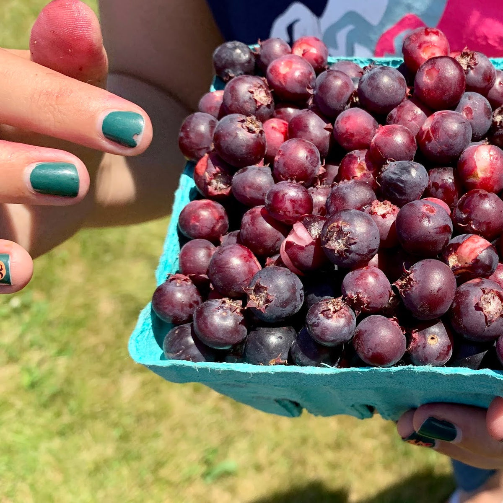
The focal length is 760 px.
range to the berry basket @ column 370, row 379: 19.3 cm
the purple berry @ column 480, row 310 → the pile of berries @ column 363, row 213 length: 3.8 cm
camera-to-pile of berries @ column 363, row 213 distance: 19.1 cm
